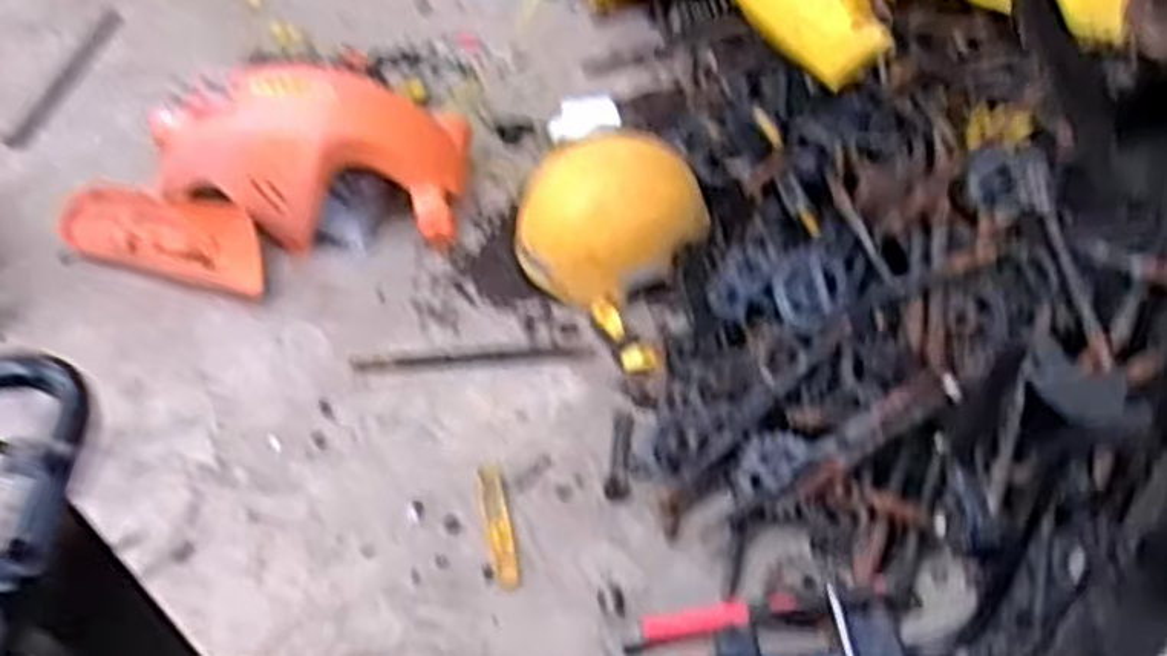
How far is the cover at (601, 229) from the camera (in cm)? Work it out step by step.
Endpoints: (515, 221), (710, 221)
Real size ≈ 25.5 cm
Size in the image = 710 - 515 = 195 px
Focal length ≈ 1100 px
Depth = focal length × real size / size in the image = 1100 × 25.5 / 195 = 143.8 cm
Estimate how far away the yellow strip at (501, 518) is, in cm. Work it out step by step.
Endpoints: (487, 463), (509, 589)
Real size ≈ 13.8 cm
Size in the image = √((509 - 487)² + (589 - 463)²) = 128 px
Depth = focal length × real size / size in the image = 1100 × 13.8 / 128 = 118.6 cm
